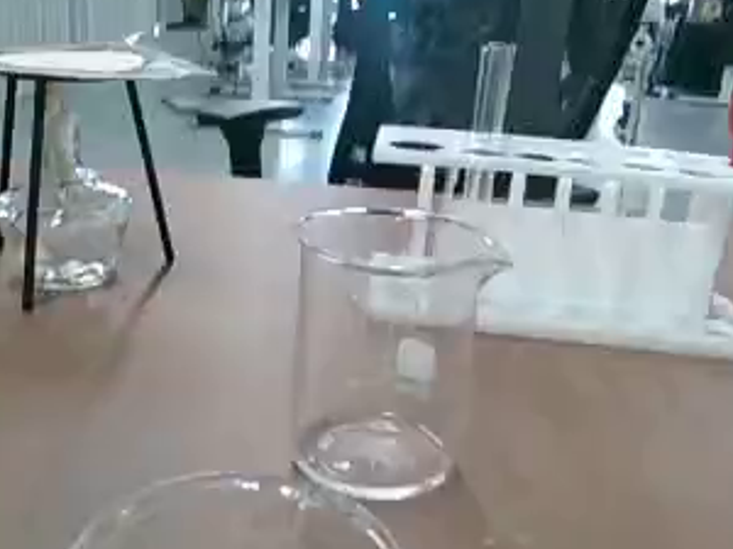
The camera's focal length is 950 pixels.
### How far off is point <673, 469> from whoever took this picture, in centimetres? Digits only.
40.6

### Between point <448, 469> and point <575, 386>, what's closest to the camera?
point <448, 469>

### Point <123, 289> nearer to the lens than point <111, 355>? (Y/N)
N

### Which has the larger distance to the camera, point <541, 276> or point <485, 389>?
point <541, 276>

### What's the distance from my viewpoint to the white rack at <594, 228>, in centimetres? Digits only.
52.9

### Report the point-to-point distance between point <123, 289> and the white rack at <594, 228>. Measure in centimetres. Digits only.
27.2

